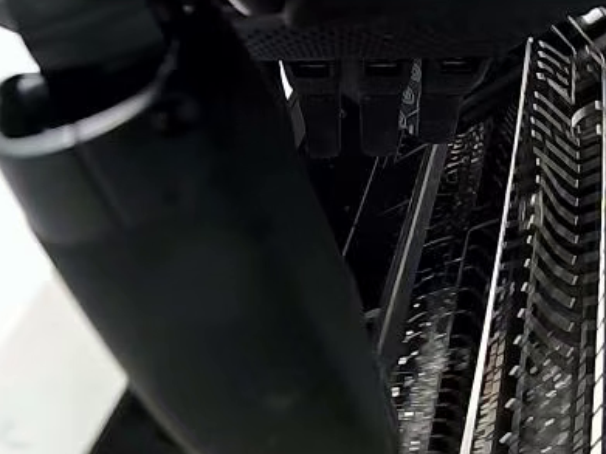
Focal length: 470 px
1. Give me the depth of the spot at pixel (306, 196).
It's about 6.4 cm away.
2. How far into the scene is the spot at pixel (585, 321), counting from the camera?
The camera is 34.7 cm from the spot at pixel (585, 321).
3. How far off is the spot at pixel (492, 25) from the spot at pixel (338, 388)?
It's about 5.8 cm.
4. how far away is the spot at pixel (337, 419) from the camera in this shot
Close to 7.8 cm.
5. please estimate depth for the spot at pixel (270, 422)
Roughly 7.5 cm from the viewpoint.
